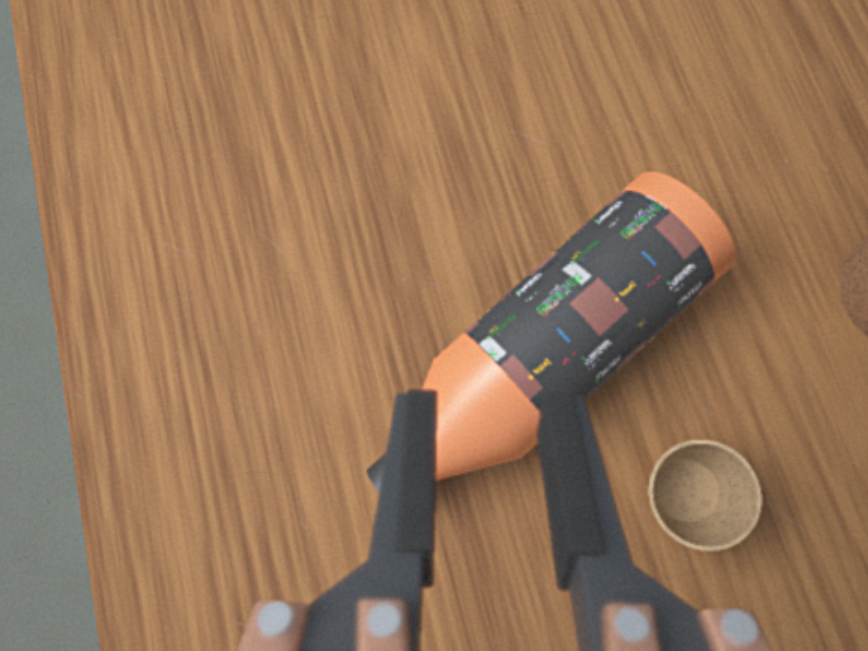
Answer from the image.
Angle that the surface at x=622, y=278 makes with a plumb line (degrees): 83
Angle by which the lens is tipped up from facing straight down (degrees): 14
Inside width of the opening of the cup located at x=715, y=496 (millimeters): 49
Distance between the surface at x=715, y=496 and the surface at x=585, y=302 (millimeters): 135
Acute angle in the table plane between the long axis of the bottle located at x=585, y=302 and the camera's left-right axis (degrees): 41
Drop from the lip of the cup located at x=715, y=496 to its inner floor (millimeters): 34
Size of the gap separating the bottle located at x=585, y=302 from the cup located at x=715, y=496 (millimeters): 45
